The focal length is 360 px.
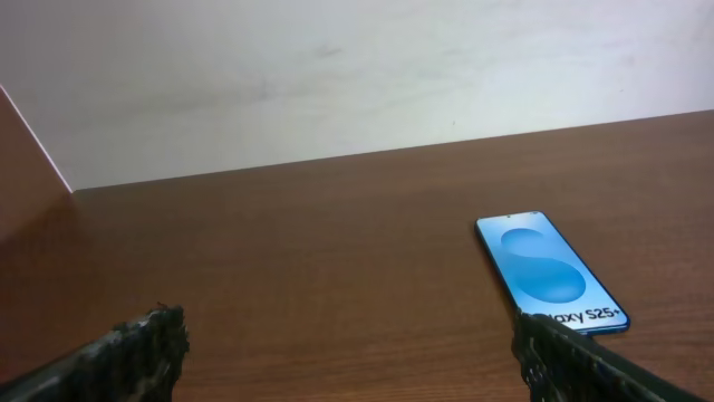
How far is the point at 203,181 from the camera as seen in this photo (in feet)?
2.02

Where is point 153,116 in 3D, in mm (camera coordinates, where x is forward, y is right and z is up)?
(602, -342, 142)

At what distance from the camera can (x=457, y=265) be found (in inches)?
13.97

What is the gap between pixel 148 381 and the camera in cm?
8.4

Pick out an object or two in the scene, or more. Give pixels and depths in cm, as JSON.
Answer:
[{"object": "white wall", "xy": [336, 78], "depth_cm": 56.9}]

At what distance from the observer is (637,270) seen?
316mm

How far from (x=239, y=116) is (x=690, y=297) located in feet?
1.97

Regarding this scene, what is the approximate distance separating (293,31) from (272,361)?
1.493ft

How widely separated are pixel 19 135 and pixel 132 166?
170mm

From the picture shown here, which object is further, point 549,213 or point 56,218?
point 56,218

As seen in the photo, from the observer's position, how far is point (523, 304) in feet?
0.96

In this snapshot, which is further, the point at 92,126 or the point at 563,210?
the point at 92,126

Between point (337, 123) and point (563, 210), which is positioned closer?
point (563, 210)

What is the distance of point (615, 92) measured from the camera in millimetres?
571

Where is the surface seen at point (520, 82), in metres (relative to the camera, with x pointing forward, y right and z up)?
(0.566, 0.255, 0.188)

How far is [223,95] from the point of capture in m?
0.58

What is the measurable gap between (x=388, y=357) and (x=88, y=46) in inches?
24.64

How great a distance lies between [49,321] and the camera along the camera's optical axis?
14.39 inches
